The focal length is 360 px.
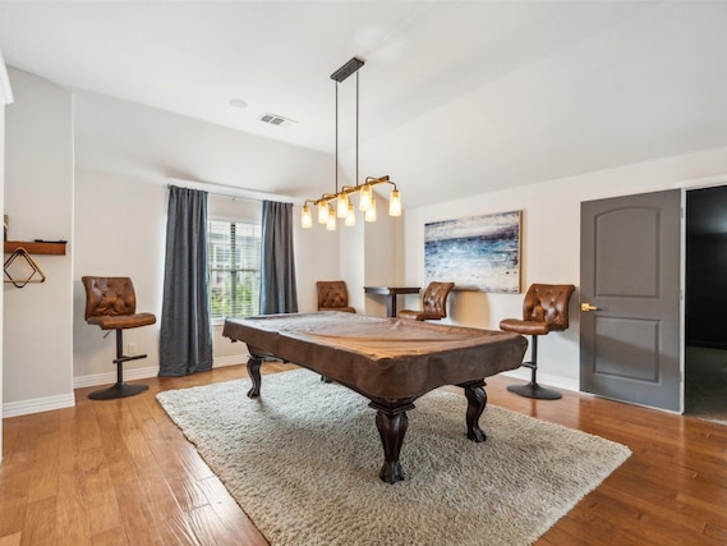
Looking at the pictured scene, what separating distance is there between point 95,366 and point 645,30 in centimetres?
578

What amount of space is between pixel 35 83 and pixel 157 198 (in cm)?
151

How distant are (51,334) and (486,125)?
4661 mm

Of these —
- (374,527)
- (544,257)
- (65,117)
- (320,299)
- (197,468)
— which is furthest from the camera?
(320,299)

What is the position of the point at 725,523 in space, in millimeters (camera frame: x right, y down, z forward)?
(1739, 1205, 1749)

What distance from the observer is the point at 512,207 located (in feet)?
14.8

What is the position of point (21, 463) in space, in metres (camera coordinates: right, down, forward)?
(-2.17, 1.21, 2.23)

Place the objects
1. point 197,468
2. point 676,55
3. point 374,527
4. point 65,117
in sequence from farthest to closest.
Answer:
point 65,117, point 676,55, point 197,468, point 374,527

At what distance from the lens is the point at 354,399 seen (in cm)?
337

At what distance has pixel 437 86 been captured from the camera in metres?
3.33

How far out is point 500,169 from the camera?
429 centimetres

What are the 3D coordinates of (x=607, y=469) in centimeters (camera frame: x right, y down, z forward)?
(149, 120, 221)

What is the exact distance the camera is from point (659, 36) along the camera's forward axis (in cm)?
254

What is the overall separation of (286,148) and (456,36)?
278 centimetres

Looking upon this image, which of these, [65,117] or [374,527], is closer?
[374,527]

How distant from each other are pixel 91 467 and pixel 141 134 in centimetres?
325

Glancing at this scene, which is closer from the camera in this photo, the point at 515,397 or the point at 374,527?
the point at 374,527

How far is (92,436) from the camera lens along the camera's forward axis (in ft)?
8.63

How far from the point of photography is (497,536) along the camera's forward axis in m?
1.61

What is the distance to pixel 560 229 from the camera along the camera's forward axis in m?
4.09

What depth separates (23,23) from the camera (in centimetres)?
245

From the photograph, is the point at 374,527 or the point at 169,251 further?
the point at 169,251

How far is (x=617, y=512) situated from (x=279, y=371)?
3556mm
